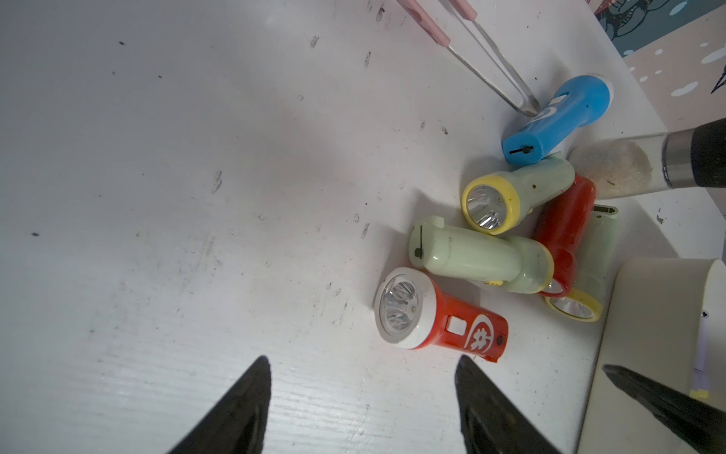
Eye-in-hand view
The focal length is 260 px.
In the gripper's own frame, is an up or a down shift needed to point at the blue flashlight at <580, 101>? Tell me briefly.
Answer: Move up.
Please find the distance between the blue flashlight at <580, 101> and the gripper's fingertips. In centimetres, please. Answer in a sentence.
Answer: From the end effector fingertips to the blue flashlight at <580, 101> it is 29.6 centimetres.
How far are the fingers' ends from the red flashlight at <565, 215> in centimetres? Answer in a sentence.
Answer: From the end effector fingertips to the red flashlight at <565, 215> it is 25.4 centimetres.
